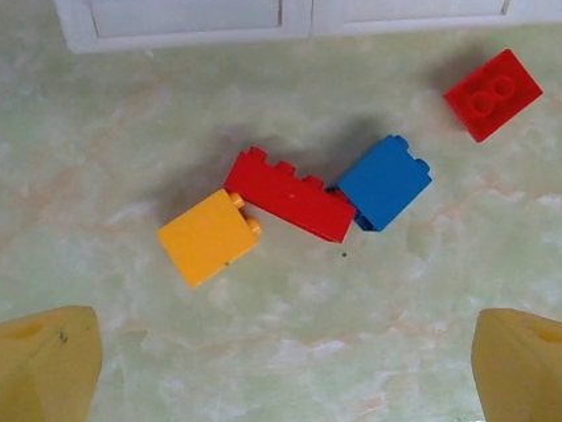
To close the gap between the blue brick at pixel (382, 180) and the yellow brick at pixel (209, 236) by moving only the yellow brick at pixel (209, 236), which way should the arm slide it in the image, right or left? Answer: right
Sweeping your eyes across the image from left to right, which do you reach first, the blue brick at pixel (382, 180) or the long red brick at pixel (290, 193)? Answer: the long red brick
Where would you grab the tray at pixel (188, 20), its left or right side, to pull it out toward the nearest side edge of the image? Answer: left
